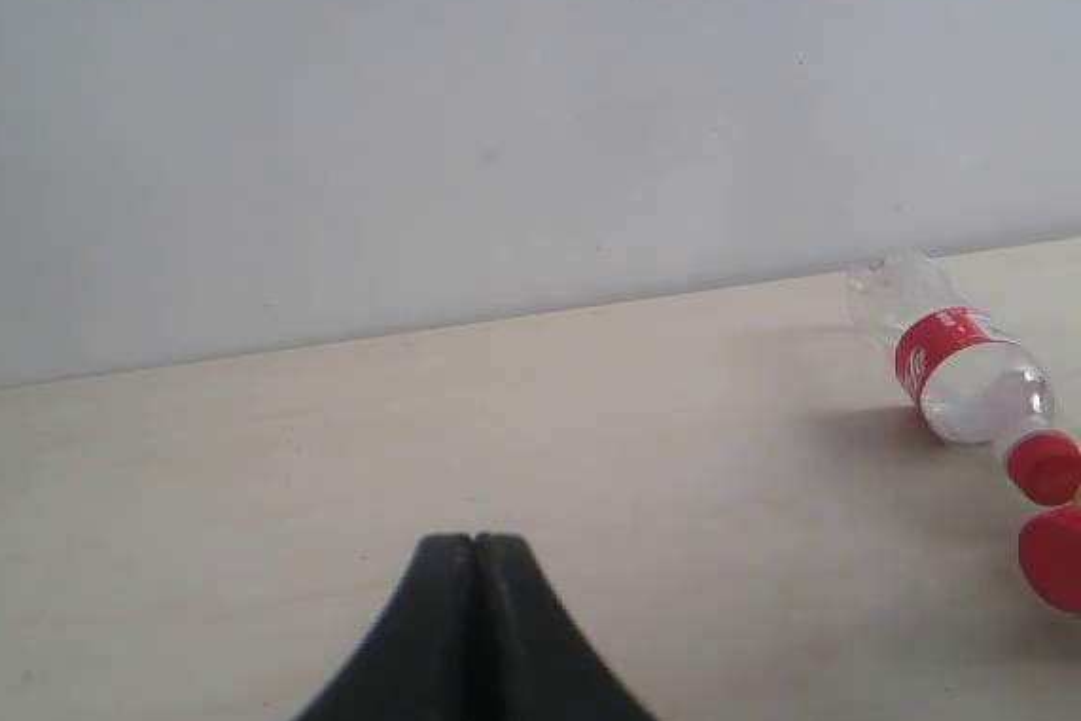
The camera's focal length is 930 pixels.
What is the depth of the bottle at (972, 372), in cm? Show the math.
True span: about 5.9 cm
Edge pixels: (926, 419), (1010, 335)
Apparent span = sqrt((1010 - 926)^2 + (419 - 335)^2) = 119 px
Distance = focal length * true span / apparent span = 930 * 5.9 / 119 = 46.1 cm
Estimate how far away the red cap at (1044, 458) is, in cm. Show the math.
True span: about 3.1 cm
Edge pixels: (1044, 432), (1044, 504)
Apparent span = 504 - 432 = 72 px
Distance = focal length * true span / apparent span = 930 * 3.1 / 72 = 40.0 cm
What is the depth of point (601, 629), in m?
0.405
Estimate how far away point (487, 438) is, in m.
0.554
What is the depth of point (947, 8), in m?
0.664
